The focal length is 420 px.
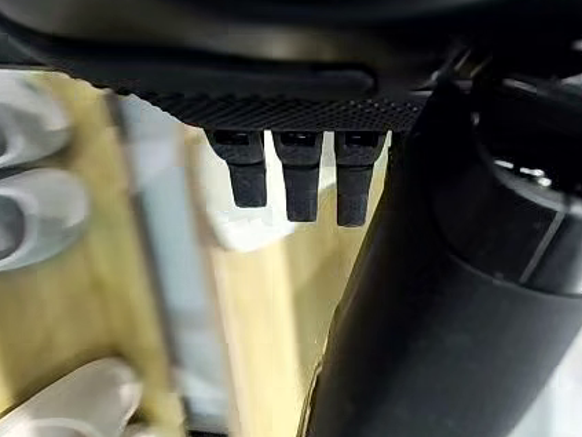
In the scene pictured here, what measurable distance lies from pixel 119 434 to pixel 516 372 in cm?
62.1

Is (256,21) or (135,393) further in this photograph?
(135,393)

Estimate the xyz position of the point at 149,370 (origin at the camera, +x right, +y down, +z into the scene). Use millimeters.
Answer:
(-205, 222, 647)

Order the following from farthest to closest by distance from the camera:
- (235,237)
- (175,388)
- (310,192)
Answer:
(175,388), (235,237), (310,192)

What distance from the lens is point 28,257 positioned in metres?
0.489

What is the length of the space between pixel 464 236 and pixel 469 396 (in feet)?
0.088

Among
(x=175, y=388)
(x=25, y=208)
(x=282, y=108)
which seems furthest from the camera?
(x=175, y=388)

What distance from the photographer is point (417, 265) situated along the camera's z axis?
0.056 m

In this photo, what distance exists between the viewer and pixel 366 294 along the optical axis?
0.066 meters

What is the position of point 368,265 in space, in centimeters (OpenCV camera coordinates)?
(1.2, 0.8, 6.6)

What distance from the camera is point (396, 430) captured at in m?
0.069

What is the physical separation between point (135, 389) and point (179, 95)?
62.4 centimetres

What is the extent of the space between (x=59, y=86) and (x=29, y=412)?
356mm

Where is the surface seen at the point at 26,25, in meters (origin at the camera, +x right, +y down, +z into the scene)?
(-0.032, -0.023, 0.054)

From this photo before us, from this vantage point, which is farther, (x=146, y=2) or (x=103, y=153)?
(x=103, y=153)

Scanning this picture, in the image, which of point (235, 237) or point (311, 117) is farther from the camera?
point (235, 237)

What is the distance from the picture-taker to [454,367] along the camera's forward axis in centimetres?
5.9

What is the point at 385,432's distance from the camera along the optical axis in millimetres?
70

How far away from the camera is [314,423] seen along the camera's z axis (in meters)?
0.084

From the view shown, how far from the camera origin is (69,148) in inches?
20.61

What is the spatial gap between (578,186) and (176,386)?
685 mm

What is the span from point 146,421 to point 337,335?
661mm

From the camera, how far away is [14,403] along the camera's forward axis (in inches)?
19.58
